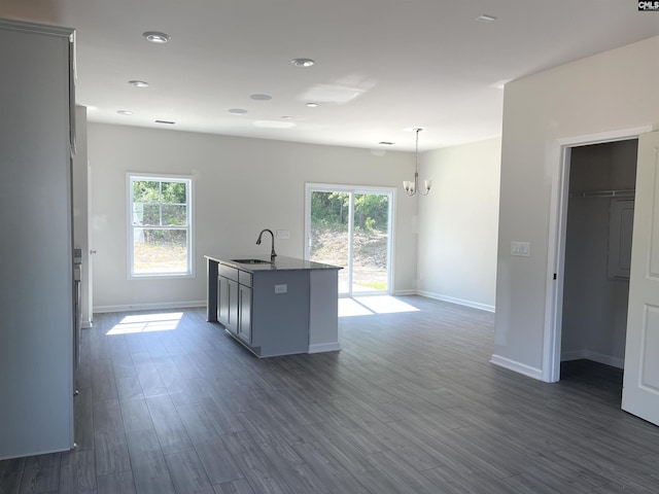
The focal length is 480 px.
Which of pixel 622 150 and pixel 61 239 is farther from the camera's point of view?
pixel 622 150

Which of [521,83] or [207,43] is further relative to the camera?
[521,83]

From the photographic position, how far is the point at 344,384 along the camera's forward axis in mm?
4090

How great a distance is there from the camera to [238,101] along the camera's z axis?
210 inches

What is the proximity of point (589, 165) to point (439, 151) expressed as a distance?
3.97 m

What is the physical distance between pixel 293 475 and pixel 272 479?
4.7 inches

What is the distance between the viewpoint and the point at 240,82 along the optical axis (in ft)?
15.2

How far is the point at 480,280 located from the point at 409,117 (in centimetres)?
309

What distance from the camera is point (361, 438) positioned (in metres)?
3.06

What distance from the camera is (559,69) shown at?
4.02 m

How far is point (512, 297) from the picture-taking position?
4.50m

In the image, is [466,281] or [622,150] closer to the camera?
[622,150]

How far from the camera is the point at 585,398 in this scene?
3812 millimetres

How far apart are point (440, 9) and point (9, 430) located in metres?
3.53

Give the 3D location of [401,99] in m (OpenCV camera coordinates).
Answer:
(0.76, -1.57, 5.12)

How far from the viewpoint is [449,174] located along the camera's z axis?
328 inches

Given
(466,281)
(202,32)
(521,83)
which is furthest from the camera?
(466,281)

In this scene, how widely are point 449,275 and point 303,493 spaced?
6.41 m

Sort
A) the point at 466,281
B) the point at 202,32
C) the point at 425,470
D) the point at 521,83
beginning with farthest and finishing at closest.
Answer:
the point at 466,281 → the point at 521,83 → the point at 202,32 → the point at 425,470

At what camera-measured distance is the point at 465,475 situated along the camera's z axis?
8.61 feet

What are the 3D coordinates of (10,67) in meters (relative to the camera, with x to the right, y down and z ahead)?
(-1.74, -0.98, 2.64)

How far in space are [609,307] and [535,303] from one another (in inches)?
41.4

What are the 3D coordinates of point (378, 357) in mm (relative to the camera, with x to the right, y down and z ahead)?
(497, 1124, 4895)
